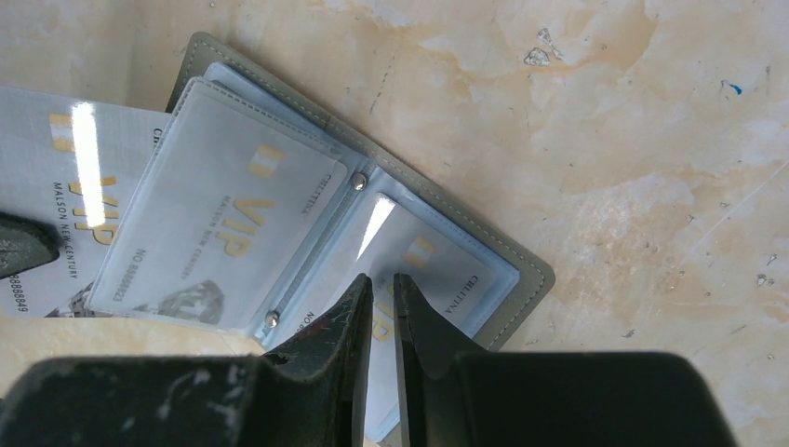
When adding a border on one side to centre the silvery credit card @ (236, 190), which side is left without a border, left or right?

right

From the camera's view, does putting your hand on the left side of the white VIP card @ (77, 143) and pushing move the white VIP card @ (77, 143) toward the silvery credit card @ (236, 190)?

yes

